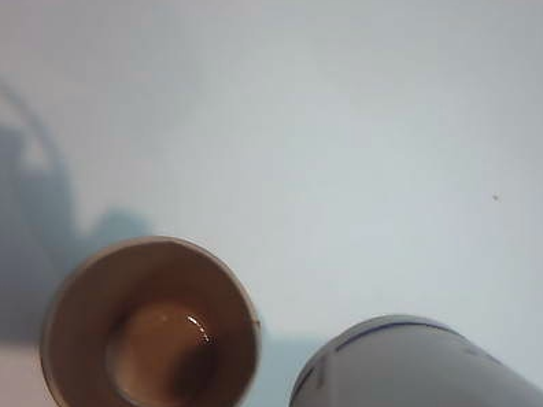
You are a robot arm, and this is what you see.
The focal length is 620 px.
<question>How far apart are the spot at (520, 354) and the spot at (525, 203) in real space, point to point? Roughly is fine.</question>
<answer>They're about 96 millimeters apart.</answer>
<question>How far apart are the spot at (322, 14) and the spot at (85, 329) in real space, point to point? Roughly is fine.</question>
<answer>They're about 241 millimeters apart.</answer>
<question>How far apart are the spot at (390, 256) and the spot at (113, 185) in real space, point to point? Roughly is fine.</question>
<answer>They're about 160 millimeters apart.</answer>
